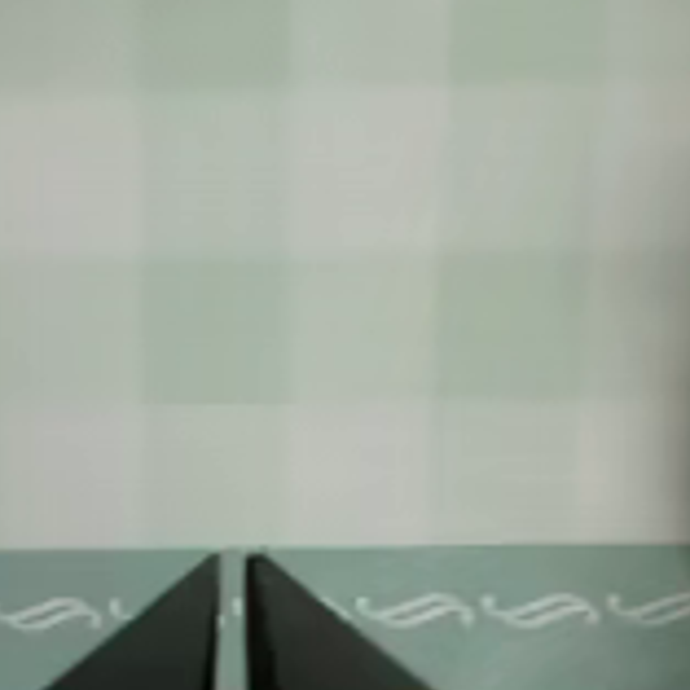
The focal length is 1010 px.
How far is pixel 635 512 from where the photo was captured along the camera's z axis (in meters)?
0.31

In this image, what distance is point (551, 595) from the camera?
30.9 cm

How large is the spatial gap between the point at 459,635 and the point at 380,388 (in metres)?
0.08

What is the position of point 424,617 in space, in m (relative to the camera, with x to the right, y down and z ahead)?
(0.024, 0.083, 0.306)

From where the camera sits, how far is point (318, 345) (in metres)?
0.29

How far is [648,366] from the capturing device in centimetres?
30.1

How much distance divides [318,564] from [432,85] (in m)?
0.14

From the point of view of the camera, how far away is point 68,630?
0.970ft

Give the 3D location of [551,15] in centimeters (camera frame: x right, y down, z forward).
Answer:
(5.3, -8.6, 27.7)

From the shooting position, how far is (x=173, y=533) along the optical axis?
11.60 inches

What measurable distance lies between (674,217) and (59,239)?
0.17 metres

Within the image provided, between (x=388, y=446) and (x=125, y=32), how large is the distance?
0.14 meters

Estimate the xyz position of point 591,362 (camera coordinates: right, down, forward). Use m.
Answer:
(0.070, 0.005, 0.299)

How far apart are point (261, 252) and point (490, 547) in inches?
4.38

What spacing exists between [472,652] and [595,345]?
0.327 feet

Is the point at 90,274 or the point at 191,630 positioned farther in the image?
the point at 90,274

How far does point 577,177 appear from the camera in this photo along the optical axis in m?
0.29

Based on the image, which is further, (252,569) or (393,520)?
(393,520)

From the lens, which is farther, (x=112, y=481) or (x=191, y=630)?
(x=112, y=481)

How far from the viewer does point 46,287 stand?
0.28 metres

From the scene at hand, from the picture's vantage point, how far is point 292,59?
27.1 centimetres
